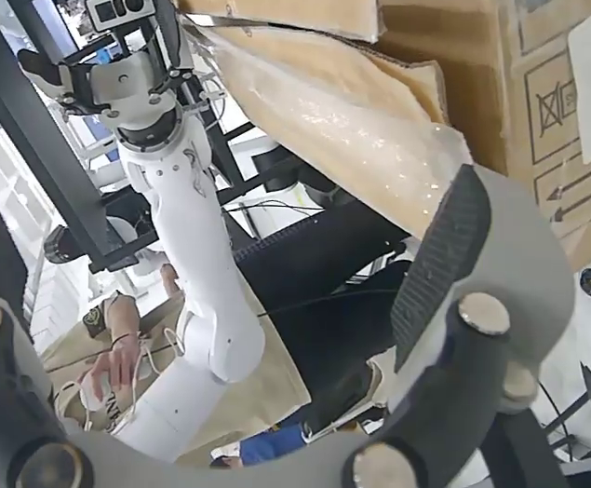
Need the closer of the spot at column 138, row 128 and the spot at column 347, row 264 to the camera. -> That would be the spot at column 138, row 128.
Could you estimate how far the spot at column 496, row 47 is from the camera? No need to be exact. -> 0.12m.
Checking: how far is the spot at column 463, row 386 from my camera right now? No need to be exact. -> Maybe 0.08m.
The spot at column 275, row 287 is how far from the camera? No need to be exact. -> Estimated at 0.96m.
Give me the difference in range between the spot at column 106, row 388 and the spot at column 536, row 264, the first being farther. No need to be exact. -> About 0.80m.
